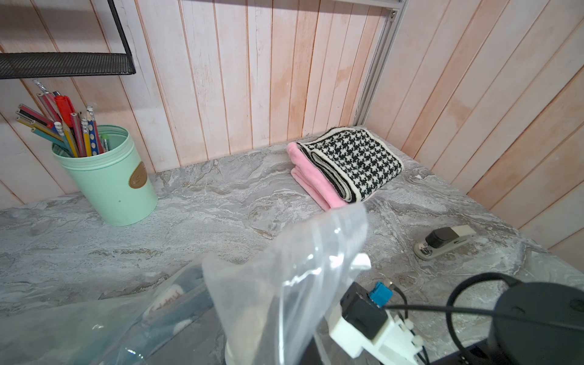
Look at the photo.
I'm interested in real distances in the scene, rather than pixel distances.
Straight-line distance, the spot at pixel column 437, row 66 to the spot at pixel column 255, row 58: 51.6 centimeters.
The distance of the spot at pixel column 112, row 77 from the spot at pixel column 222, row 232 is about 35.1 centimeters.
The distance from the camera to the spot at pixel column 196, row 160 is 57.4 centimeters.
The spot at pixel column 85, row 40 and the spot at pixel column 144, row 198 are 27.2 centimeters apart.
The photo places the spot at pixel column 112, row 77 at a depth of 39.4 centimeters.
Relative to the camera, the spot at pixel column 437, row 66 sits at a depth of 58.7 centimeters.
